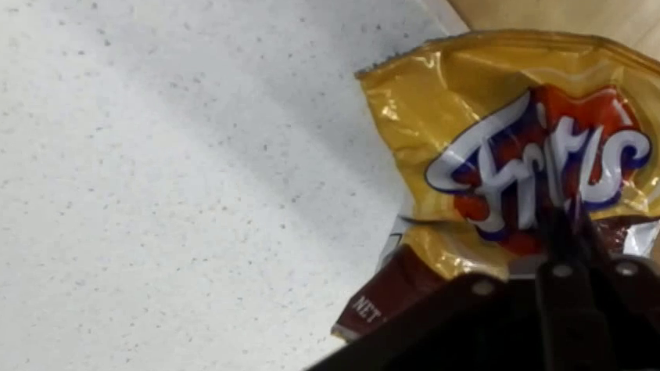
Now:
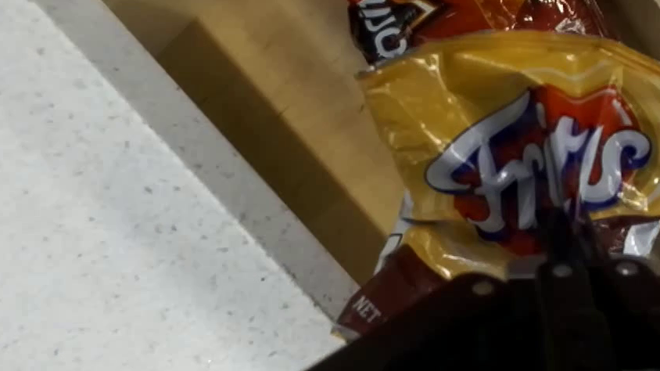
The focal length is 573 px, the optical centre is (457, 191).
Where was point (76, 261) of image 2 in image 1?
[299, 78]
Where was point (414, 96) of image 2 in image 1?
moved
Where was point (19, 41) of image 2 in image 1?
out of view
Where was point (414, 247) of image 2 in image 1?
moved
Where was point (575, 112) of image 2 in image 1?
moved
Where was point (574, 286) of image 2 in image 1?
on the gripper
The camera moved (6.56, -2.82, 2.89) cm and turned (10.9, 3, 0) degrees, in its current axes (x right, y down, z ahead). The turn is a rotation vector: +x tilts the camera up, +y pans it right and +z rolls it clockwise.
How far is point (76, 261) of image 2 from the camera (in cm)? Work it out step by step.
Same point in image 1: (299, 78)
Lens distortion: small
Corrected for the turn = (299, 78) rotated by (-10.9, -3, 0) degrees = (270, 188)
Shift in x = 270 - 76 = 194 px
Pixels from centre = 270 - 457 = -187 px
Depth = (focal length * move right - pixels from centre * move ahead) / shift = (573 * 6.56 - (-187) * 2.89) / 194 = (3758.88 - (-540.43)) / 194 = 4299.31 / 194 = 22.2 cm
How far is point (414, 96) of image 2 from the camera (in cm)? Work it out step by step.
Same point in image 1: it moved, so can't triangulate
Depth by eye: about 16.7 cm
